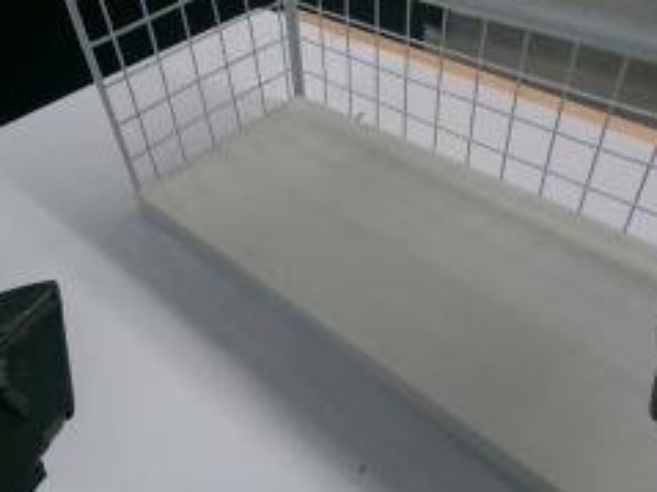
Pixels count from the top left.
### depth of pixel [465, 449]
Close to 26.3 centimeters.

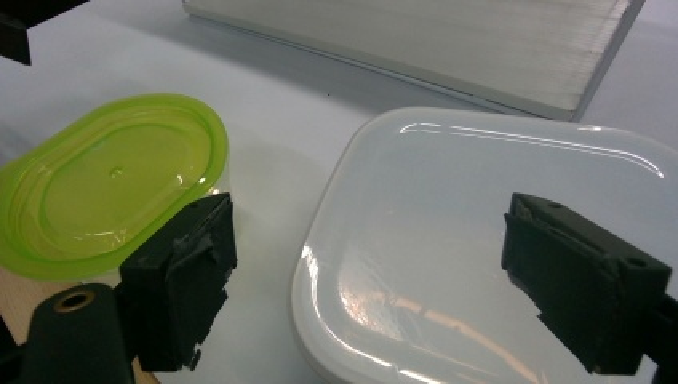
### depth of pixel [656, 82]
Close to 24.0 centimeters.

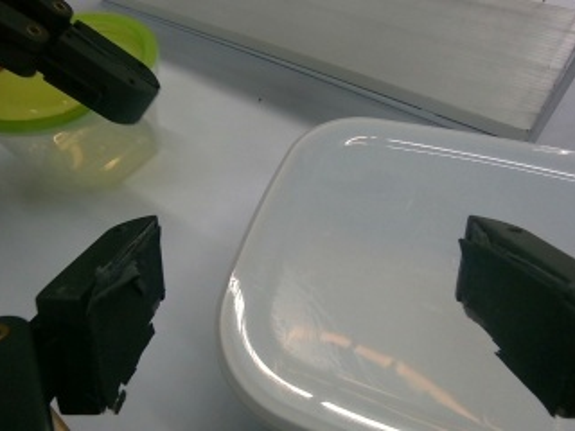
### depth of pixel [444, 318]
Close to 17.0 centimeters.

